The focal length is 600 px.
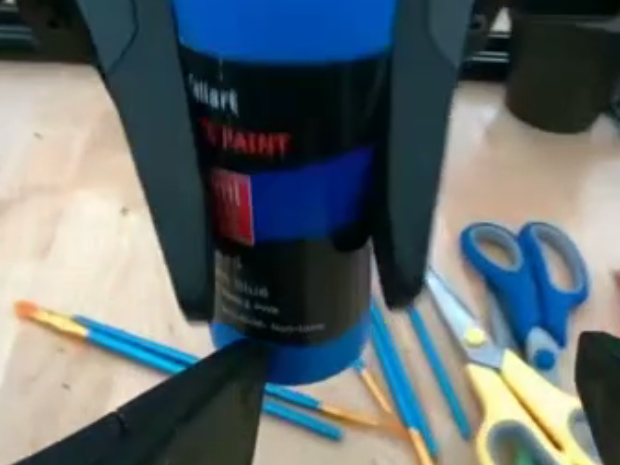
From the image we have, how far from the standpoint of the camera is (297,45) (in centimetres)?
8.2

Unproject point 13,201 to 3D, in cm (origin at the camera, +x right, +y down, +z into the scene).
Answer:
(-17.7, -1.8, 37.2)

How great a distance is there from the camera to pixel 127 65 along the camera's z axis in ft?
0.303

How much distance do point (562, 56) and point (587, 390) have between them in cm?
39.2

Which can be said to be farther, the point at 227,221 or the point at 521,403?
the point at 521,403

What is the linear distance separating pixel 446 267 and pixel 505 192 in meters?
0.099

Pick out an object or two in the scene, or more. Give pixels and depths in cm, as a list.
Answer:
- blue bottle (278, 151): 8.9 cm

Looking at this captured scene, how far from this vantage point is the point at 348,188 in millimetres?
94

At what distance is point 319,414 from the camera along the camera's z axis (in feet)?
0.885

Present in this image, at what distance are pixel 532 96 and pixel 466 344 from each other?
260 mm

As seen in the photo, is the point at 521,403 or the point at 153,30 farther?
the point at 521,403

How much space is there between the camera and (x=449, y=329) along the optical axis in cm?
30.6

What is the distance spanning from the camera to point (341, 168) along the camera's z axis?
9.2 centimetres

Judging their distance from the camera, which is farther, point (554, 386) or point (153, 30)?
point (554, 386)

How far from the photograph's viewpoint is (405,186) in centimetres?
9.7

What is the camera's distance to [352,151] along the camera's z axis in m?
0.092

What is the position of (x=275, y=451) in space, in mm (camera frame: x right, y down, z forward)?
(-15, 94, 255)

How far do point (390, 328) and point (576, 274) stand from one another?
0.121 meters
